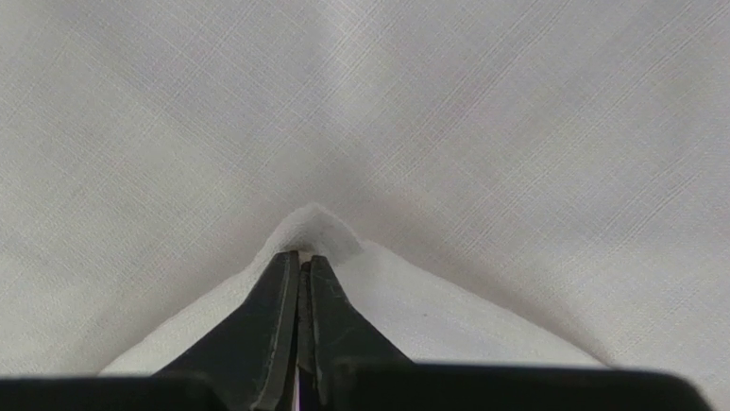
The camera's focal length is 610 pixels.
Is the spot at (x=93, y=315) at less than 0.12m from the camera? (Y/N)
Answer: N
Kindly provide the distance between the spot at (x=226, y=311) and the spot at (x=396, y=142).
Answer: Around 0.087m.
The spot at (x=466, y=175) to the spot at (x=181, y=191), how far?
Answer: Just about 0.099m.
